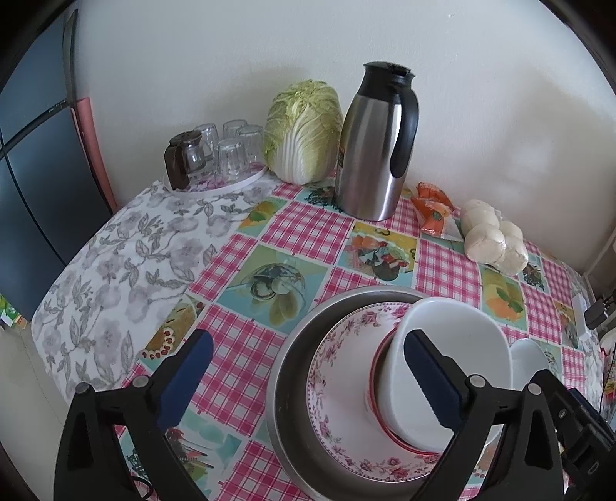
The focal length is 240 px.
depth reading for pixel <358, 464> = 0.14 metres
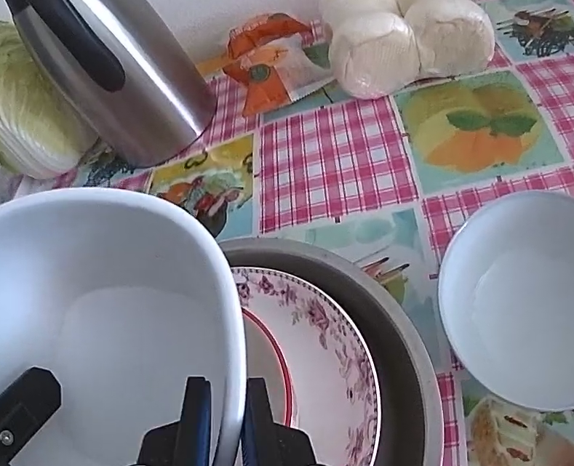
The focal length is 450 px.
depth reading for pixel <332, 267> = 0.23 metres
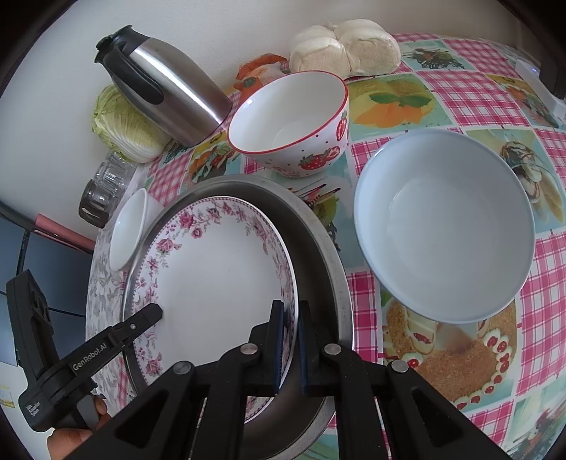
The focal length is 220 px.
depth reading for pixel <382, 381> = 0.06 metres
